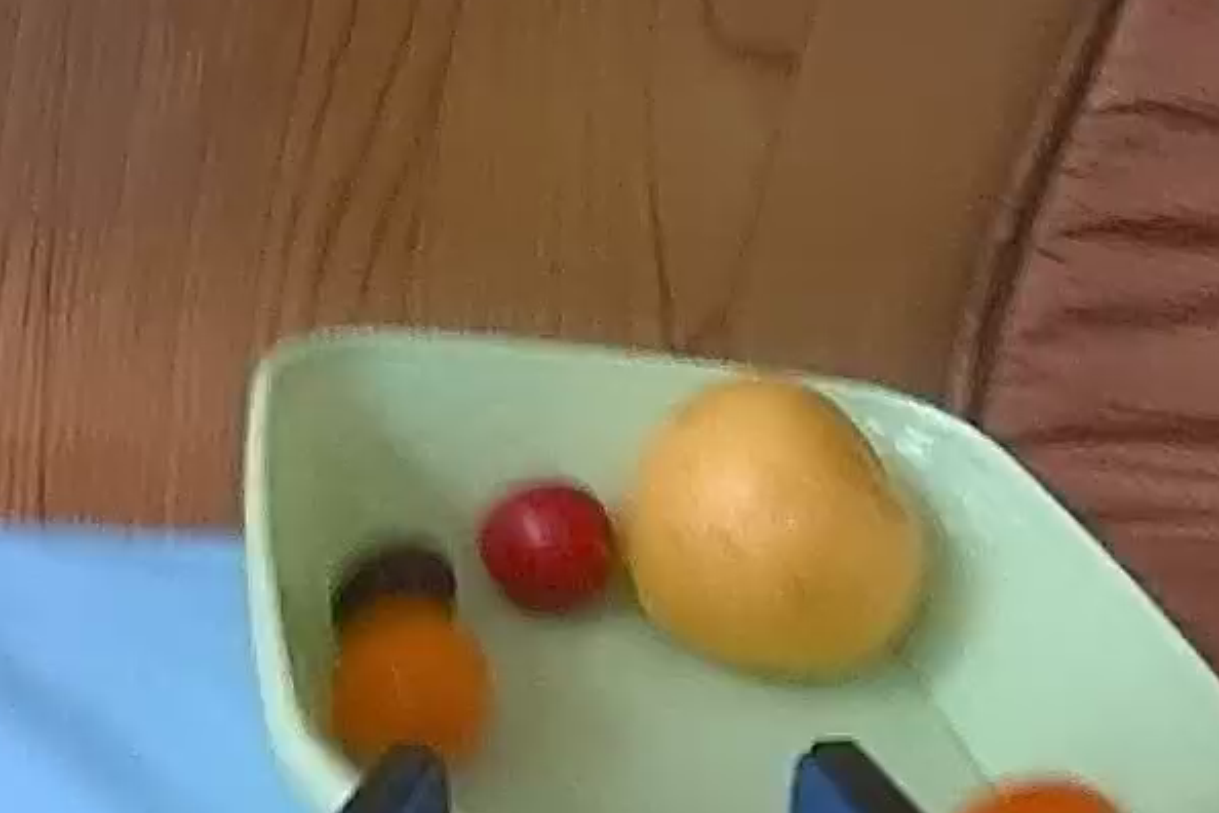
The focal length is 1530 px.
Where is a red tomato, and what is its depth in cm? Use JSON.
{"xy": [555, 536], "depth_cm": 32.0}
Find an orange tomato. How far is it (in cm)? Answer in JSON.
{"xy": [405, 676], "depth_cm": 25.8}
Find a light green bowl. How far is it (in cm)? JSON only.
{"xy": [622, 805], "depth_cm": 28.6}
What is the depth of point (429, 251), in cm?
37.1
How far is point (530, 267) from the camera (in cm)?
38.3
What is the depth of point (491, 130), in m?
0.360
